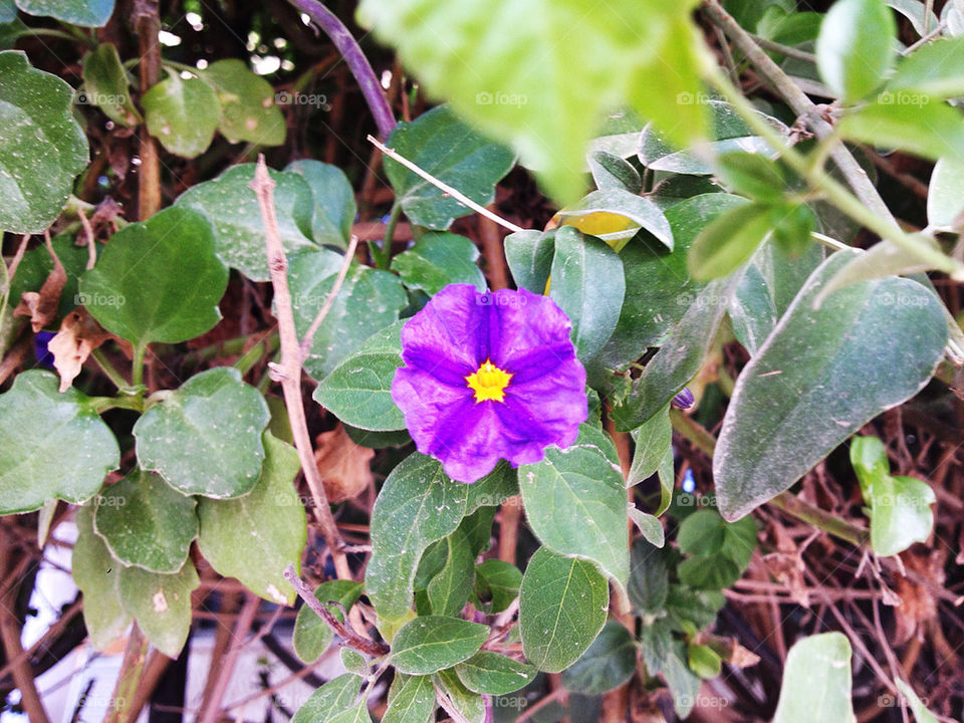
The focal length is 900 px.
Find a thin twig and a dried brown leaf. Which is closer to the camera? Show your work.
Thin twig: at (293, 368), depth ≈ 11.1 cm
Dried brown leaf: at (342, 464), depth ≈ 14.2 cm
Comparison: 11.1 < 14.2
Closer: thin twig
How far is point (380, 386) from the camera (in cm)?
10.5
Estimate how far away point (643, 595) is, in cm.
17.5
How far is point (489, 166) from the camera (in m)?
0.128
